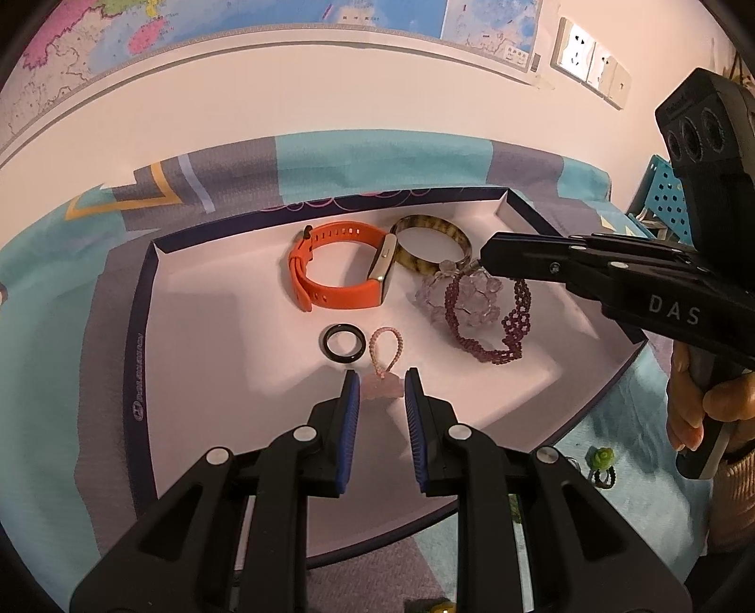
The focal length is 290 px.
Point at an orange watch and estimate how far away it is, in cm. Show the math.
Location: (368, 294)
Edge pixels: (289, 268), (393, 263)
Span in pixels = sqrt((393 - 289)**2 + (268 - 263)**2) = 104 px
Actual span ~ 6.0 cm
Depth = focal length * actual span / span in pixels = 290 * 6.0 / 104 = 16.7 cm
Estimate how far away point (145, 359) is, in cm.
11.2
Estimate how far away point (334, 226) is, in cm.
19.4
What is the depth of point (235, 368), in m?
0.137
